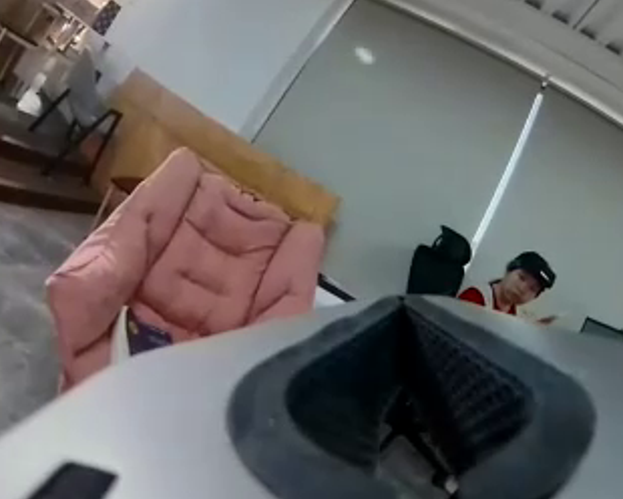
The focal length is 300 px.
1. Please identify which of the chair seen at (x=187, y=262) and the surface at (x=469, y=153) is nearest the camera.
chair seen at (x=187, y=262)
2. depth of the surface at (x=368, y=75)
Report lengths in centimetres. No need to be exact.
171
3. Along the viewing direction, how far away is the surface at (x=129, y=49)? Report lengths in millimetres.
1921
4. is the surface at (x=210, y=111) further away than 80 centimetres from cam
Yes.
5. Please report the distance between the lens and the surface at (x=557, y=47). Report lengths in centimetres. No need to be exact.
118
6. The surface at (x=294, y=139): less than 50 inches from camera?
No.
